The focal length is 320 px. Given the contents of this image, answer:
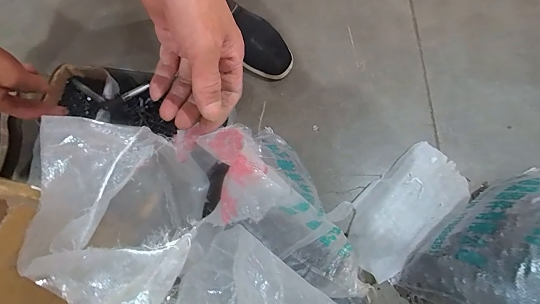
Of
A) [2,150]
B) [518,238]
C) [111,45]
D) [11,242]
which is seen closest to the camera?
[11,242]

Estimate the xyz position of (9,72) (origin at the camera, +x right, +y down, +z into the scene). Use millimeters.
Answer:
(-302, -92, 371)

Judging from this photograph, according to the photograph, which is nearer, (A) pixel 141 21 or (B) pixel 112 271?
(B) pixel 112 271

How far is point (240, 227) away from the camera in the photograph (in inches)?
14.02

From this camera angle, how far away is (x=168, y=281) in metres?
0.288

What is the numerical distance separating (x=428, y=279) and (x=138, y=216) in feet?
1.380

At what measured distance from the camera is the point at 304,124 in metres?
0.608

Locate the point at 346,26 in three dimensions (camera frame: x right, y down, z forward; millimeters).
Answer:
(162, -264, 675)

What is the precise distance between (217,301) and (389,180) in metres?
0.344

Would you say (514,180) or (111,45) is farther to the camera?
(111,45)

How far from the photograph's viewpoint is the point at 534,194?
451 mm

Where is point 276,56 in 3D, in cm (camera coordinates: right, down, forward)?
(1.3, -18.6, 62.6)

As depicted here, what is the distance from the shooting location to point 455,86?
642mm

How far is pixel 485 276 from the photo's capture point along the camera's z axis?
0.414 meters

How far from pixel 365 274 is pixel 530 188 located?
27.1cm

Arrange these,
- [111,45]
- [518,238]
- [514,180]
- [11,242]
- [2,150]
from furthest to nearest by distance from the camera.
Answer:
[111,45] → [2,150] → [514,180] → [518,238] → [11,242]

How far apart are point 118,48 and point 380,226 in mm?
611

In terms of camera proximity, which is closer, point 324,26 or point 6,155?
point 6,155

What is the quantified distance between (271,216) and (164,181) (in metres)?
0.161

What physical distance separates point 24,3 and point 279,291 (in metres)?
0.771

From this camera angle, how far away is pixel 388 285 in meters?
0.515

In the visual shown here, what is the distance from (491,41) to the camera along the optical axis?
684 mm

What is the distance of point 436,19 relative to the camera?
702 millimetres
